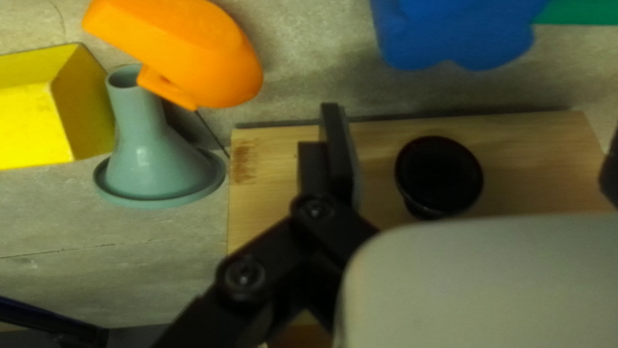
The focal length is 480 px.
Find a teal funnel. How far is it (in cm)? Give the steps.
Position in the image: (156, 173)
Opposite edges: (97, 189), (168, 126)
Apparent size = sqrt((168 - 97)**2 + (189 - 126)**2) = 95 px
True size ~ 3.9 cm
Depth = focal length * true size / apparent size = 480 * 3.9 / 95 = 19.7 cm
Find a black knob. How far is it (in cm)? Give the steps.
Position in the image: (438, 170)
Opposite edges: (398, 186), (479, 165)
Apparent size = sqrt((479 - 398)**2 + (186 - 165)**2) = 84 px
True size ~ 2.9 cm
Depth = focal length * true size / apparent size = 480 * 2.9 / 84 = 16.6 cm
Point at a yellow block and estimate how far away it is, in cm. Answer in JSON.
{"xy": [28, 116], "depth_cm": 15.1}
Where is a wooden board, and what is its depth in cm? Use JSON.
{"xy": [536, 149], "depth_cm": 18.9}
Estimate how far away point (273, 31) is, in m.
0.168
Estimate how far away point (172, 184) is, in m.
0.184
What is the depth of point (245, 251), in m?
0.101
